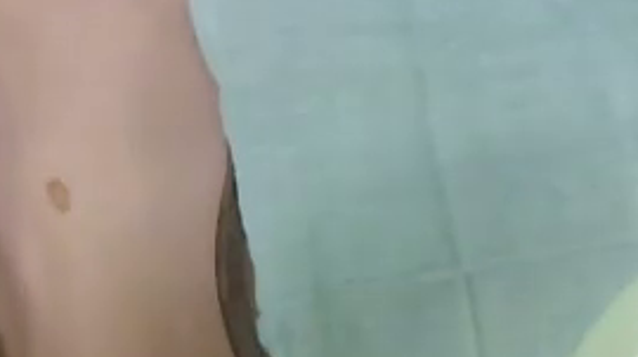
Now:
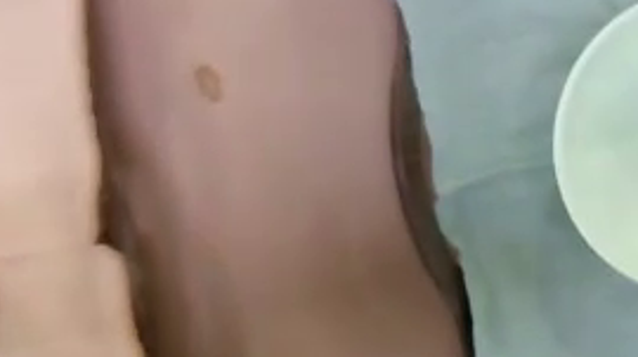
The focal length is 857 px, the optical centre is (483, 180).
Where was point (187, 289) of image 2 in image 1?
out of view
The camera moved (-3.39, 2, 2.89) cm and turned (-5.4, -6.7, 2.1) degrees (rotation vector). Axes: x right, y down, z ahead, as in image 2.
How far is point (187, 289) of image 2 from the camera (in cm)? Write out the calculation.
Match in image 1: out of view, so can't triangulate
Depth ≈ 36.2 cm
